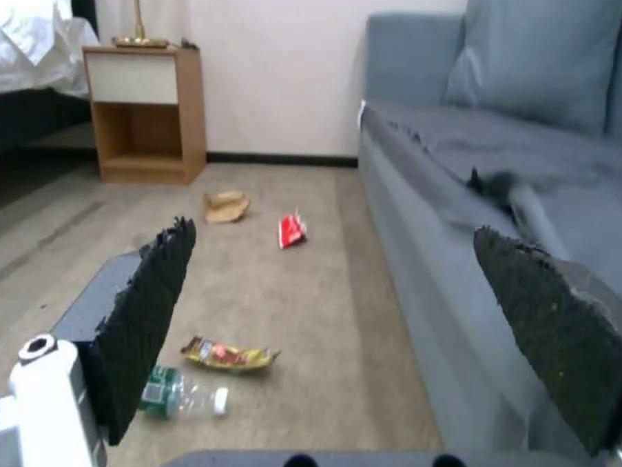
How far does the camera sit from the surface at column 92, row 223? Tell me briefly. In camera coordinates, the surface at column 92, row 223 has a depth of 1173 mm.
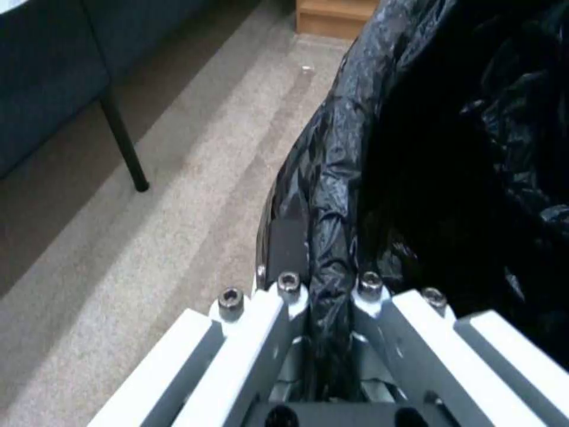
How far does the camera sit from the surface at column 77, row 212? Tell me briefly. In camera coordinates, the surface at column 77, row 212 has a depth of 596 mm.
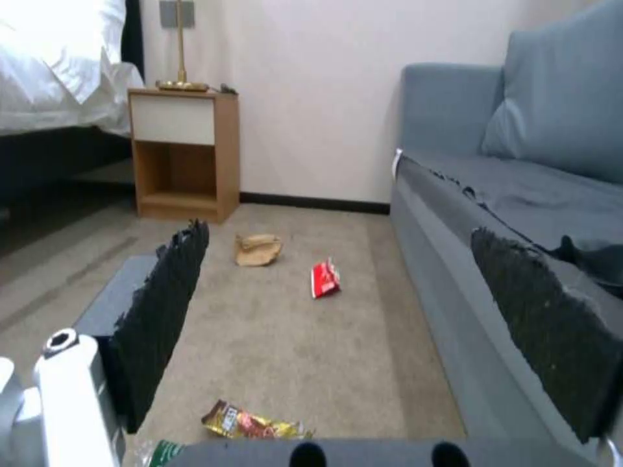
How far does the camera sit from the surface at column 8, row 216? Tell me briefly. In camera coordinates, the surface at column 8, row 216 has a depth of 1368 mm.
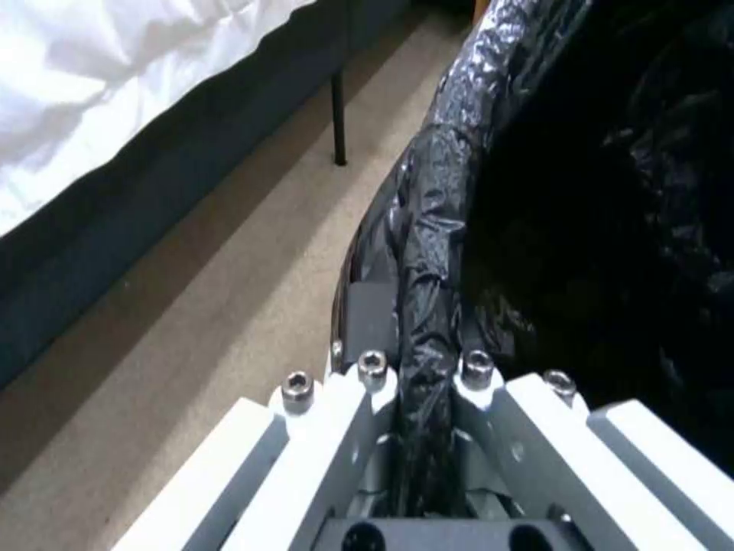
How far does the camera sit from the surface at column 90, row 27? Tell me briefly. In camera coordinates, the surface at column 90, row 27 has a depth of 283 mm.
